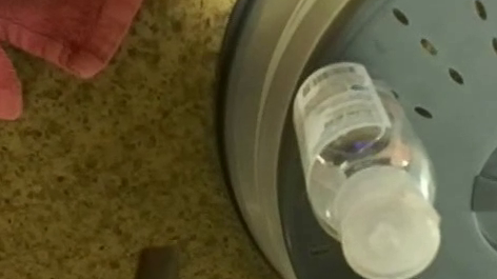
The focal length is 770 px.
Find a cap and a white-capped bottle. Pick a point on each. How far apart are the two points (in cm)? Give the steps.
Cap: pixel (386, 215), depth ≈ 18.6 cm
White-capped bottle: pixel (363, 155), depth ≈ 20.3 cm
Gap in the image plane ≈ 1.6 cm
Depth gap = 20.3 - 18.6 = 1.7 cm
Distance = sqrt(gap in the image plane^2 + depth gap^2) = sqrt(1.6^2 + 1.7^2) = 2.3 cm
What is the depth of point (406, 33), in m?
0.261
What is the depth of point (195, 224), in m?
0.385
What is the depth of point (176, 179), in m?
0.374
